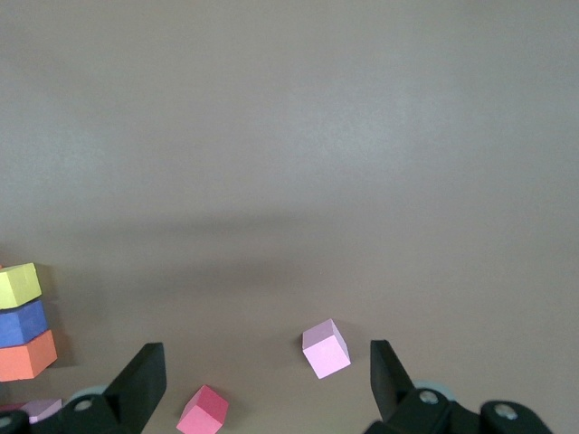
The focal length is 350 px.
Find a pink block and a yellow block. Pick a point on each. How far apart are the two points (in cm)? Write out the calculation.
Pink block: pixel (324, 347), depth ≈ 57.5 cm
Yellow block: pixel (19, 280), depth ≈ 59.5 cm
Difference in the image plane ≈ 53.1 cm
Depth difference = 59.5 - 57.5 = 2.0 cm
Total distance = sqrt(difference in the image plane^2 + depth difference^2) = sqrt(53.1^2 + 2.0^2) = 53.1 cm
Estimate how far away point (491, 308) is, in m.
0.620
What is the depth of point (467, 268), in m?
0.611
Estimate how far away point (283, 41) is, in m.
0.566
